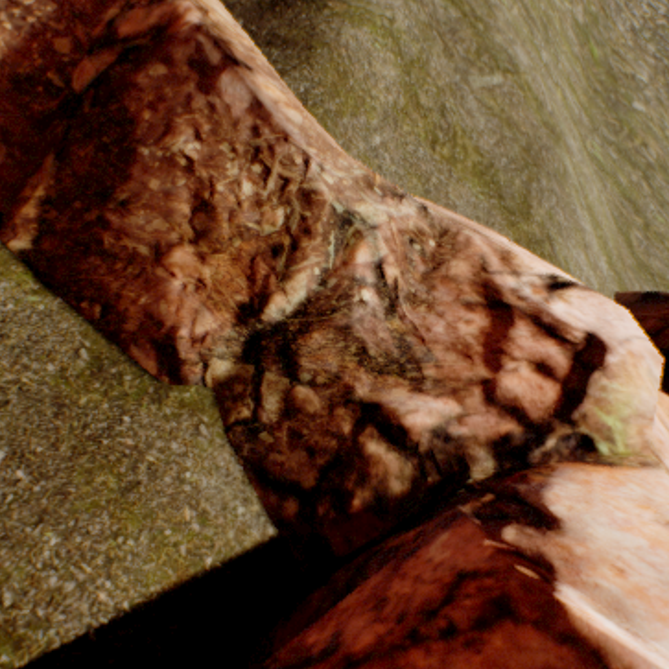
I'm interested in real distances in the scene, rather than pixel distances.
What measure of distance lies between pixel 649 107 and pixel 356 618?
1133 inches

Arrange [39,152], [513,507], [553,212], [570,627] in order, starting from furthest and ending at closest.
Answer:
[553,212] > [39,152] > [513,507] > [570,627]

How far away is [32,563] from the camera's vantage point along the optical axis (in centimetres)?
504

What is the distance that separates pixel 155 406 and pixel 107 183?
2.64m

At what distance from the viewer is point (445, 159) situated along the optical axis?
10614mm

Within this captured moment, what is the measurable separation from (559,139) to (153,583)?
12.4 meters

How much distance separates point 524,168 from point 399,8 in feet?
12.8

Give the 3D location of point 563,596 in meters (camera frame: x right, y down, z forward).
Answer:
(1.39, 1.58, 3.40)

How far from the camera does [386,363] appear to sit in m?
6.54

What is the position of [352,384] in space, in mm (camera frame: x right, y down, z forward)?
(219, 532, 6249)

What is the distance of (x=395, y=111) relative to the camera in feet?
33.9

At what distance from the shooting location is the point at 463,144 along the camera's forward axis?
11070 millimetres

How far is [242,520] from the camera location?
18.7ft

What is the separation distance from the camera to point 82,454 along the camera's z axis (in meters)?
5.78

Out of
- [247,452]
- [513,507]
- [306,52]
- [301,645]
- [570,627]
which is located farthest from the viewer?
[306,52]

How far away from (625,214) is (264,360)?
14707mm

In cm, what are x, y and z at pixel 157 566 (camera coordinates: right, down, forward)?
(-150, 201, 524)

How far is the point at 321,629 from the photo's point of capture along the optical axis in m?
4.19

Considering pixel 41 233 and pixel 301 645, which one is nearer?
pixel 301 645

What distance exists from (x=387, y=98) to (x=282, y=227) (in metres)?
4.66

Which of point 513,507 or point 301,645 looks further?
point 513,507

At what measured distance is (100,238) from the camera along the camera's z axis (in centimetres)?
686

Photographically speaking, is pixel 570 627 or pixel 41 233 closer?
pixel 570 627
